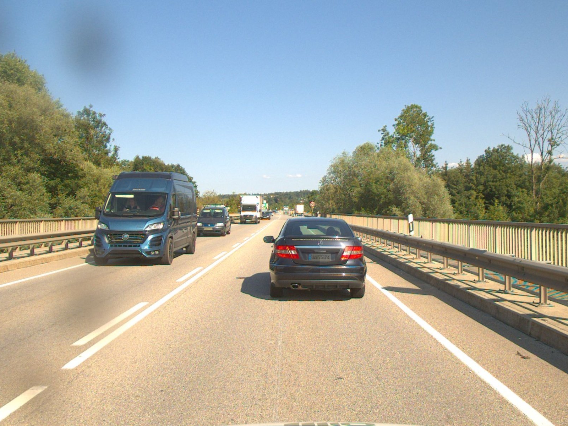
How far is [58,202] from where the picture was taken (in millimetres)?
44899

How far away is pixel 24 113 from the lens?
42.4m

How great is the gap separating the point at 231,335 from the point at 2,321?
3.37 meters

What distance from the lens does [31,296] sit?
10.2m

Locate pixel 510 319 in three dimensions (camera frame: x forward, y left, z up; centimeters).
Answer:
(787, -314, -140)

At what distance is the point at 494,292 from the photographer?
932 cm

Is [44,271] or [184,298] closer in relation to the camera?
[184,298]

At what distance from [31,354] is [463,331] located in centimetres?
511

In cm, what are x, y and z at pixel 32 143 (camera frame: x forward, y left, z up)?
(4200, 1821, 478)

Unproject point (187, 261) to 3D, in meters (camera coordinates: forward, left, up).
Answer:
(17.55, 2.92, -1.39)

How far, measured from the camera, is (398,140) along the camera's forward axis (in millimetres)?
77791

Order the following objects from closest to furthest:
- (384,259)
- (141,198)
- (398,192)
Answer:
1. (384,259)
2. (141,198)
3. (398,192)

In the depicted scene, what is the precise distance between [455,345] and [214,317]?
11.2 feet

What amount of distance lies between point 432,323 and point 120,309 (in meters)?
4.67

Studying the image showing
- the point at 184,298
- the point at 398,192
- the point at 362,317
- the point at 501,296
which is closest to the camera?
the point at 362,317

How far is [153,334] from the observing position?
7101 millimetres

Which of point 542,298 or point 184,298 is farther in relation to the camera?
point 184,298

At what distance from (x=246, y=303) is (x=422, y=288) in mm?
3774

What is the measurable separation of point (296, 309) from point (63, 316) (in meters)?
3.45

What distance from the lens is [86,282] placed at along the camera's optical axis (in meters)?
12.2

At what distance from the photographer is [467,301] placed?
31.5ft

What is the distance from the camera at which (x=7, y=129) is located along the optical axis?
42.7 metres

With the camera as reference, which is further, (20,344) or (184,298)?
(184,298)
